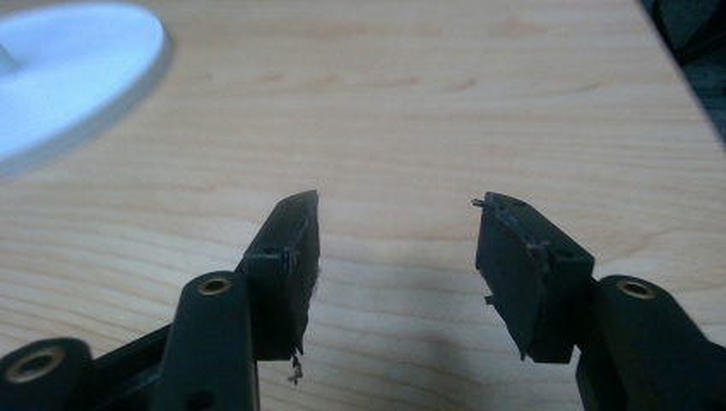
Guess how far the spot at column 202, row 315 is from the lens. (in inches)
Around 2.4 inches.

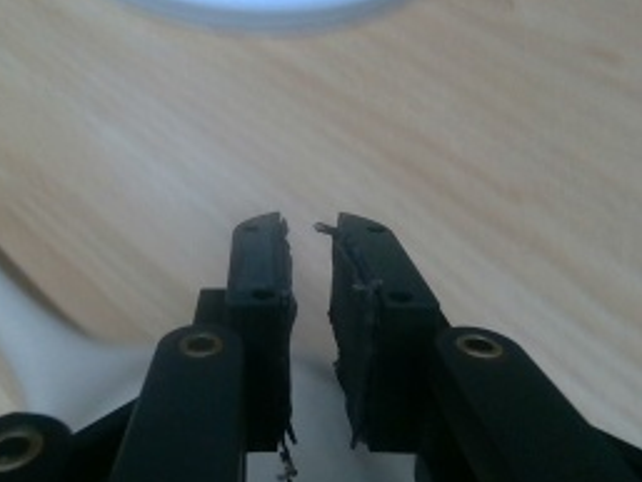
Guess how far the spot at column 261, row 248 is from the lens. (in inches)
Around 3.7 inches.

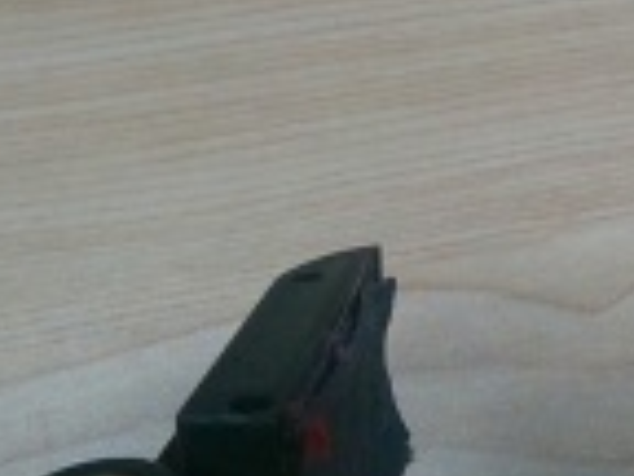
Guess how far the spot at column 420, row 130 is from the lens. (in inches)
Around 6.5 inches.

